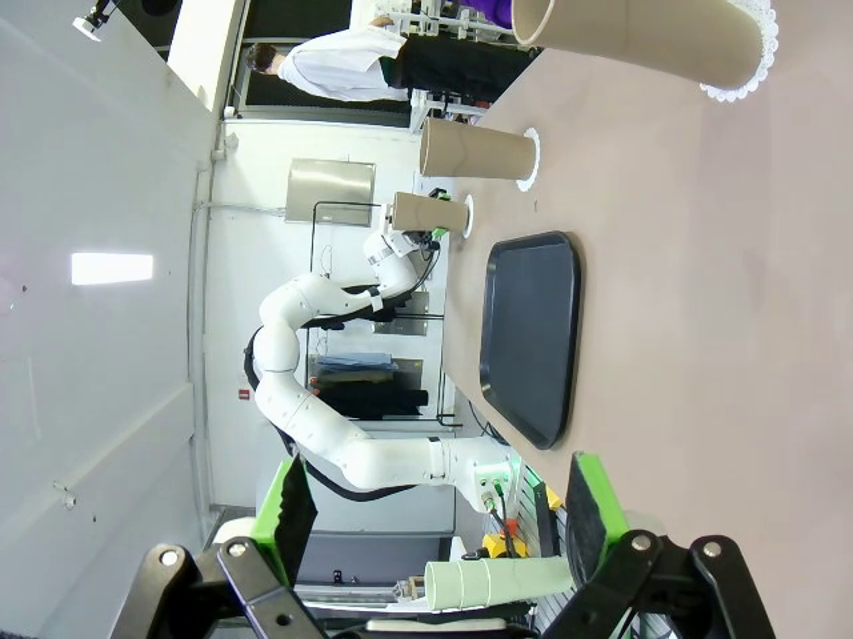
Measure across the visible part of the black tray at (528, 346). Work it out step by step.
Physical size ~ 26.3 cm
Opposite edges: (522, 433), (537, 235)
Size in the image = sqrt((537 - 522)**2 + (433 - 235)**2) = 199 px
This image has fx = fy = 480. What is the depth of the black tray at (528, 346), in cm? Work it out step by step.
Distance from the camera = focal length * physical size / size in the image = 480 * 26.3 / 199 = 63.4 cm
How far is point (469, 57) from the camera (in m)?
2.206
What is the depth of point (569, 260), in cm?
52.7
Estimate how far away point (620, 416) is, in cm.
42.2
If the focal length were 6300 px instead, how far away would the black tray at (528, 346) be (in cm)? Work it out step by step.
Distance from the camera = focal length * physical size / size in the image = 6300 * 26.3 / 199 = 832.6 cm
